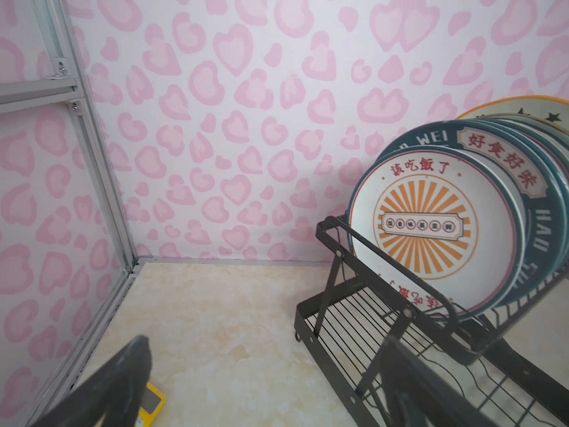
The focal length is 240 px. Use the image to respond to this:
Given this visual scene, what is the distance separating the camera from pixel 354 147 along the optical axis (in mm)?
544

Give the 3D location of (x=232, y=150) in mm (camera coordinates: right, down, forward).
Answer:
(-119, -130, 521)

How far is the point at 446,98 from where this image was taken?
0.51 metres

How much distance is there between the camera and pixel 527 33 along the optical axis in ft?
1.56

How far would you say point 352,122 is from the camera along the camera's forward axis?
0.52m

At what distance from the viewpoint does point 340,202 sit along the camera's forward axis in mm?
606

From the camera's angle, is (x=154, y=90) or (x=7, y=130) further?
(x=154, y=90)

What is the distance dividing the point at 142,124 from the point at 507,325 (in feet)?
2.03

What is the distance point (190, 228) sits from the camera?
605 millimetres

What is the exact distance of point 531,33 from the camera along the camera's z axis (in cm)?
47.5

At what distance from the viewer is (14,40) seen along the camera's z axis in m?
0.32

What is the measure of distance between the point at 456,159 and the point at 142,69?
51.7 cm

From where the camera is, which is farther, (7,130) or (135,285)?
(135,285)

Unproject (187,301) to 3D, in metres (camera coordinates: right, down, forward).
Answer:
(-0.217, 0.183, 0.514)

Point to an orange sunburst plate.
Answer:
(425, 225)

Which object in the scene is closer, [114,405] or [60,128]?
[114,405]

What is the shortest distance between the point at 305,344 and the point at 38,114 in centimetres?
60.5

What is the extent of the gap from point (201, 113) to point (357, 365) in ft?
1.77
